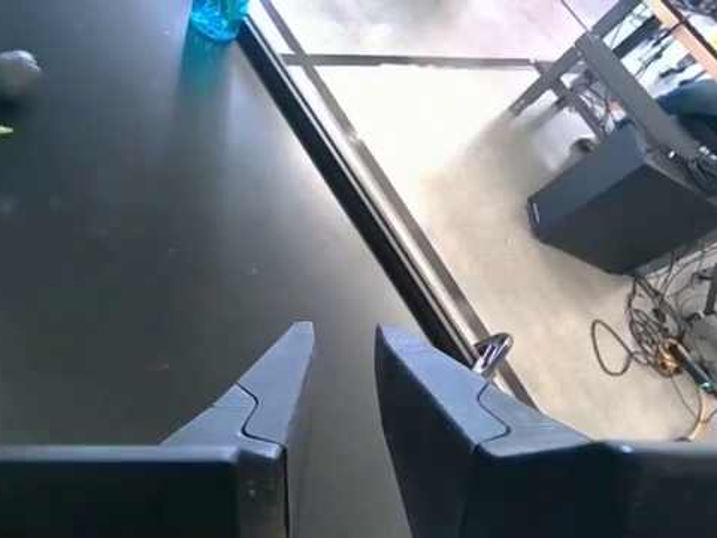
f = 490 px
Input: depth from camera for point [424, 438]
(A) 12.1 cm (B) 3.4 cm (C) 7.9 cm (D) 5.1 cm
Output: (C) 7.9 cm
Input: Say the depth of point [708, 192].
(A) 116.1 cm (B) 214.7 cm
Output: (B) 214.7 cm
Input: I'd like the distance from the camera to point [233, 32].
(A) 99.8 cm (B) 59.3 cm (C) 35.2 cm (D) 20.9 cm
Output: (B) 59.3 cm
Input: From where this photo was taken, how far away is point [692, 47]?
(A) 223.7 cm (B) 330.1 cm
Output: (A) 223.7 cm
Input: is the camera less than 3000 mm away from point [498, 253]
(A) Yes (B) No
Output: (A) Yes
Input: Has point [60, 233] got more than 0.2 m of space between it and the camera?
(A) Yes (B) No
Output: (A) Yes
